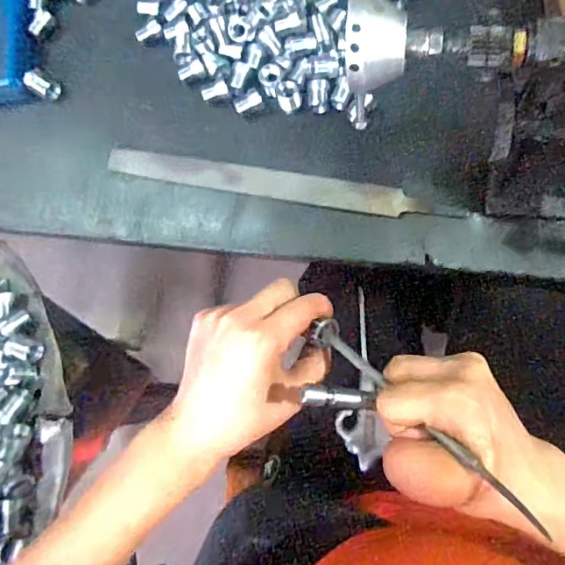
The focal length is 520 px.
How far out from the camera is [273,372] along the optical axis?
32.3 cm

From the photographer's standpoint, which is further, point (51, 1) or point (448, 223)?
point (51, 1)

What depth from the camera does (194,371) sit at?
33.9 centimetres

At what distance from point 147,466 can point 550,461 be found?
230 millimetres

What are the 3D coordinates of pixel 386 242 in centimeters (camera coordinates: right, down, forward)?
(8.7, -3.4, 40.6)

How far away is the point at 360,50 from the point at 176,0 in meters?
0.299

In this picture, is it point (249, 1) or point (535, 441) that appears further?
point (249, 1)

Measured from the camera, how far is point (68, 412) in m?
0.452

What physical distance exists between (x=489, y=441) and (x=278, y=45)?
351 millimetres

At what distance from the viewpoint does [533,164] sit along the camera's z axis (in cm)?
38.0

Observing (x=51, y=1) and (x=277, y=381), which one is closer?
(x=277, y=381)

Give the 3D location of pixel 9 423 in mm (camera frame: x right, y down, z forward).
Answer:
(-209, 105, 473)

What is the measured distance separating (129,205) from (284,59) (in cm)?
18.2

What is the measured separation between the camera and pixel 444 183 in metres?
0.397

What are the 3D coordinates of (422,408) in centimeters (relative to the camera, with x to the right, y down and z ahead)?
(7.6, 6.3, 27.2)

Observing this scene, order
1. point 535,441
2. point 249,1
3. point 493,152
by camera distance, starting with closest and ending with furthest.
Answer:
point 535,441
point 493,152
point 249,1

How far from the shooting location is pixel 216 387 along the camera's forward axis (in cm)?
31.9

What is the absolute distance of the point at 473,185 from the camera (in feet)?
1.286

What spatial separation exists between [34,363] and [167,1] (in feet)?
1.115

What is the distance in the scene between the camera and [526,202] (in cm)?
38.7

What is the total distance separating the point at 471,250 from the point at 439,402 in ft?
0.556

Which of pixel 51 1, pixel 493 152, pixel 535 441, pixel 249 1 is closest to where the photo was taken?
pixel 535 441

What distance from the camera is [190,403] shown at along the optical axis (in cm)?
33.0
